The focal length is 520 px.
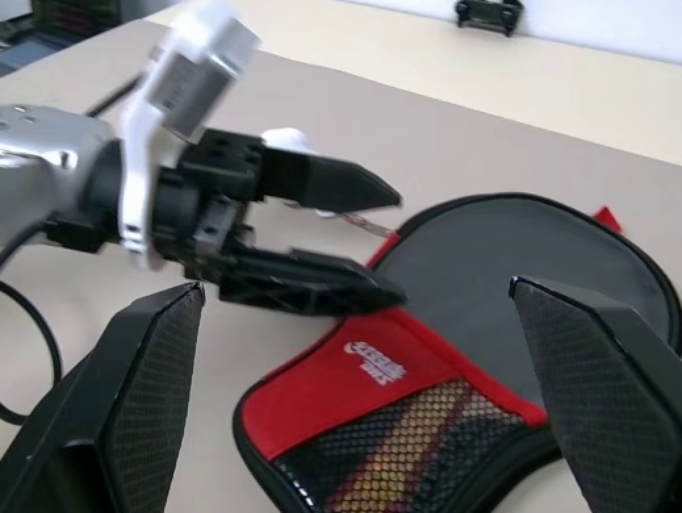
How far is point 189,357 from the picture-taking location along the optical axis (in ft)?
0.31

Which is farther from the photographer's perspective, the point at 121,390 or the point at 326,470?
the point at 326,470

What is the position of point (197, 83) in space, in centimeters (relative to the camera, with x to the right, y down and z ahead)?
(-5.5, -6.7, 19.7)

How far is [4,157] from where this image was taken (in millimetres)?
212

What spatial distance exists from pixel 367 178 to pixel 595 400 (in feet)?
0.71

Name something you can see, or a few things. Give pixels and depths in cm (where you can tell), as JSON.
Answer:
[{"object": "paddle", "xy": [409, 445], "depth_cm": 25.1}, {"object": "small white ball", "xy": [280, 137]}]

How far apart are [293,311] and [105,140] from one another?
0.396 feet

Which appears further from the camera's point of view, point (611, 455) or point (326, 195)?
point (326, 195)

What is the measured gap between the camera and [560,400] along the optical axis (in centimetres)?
9.1

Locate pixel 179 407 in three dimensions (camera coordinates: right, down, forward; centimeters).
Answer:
(-2.8, 2.6, 8.8)

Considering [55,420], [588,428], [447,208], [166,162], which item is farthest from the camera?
[447,208]

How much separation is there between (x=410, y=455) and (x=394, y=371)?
0.04 metres

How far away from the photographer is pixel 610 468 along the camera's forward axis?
0.08 m

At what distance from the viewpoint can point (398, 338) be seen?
0.29 metres

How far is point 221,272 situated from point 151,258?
37mm

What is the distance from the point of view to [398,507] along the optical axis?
0.23 meters

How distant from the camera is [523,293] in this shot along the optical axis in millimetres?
107

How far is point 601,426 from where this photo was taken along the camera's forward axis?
0.08 m
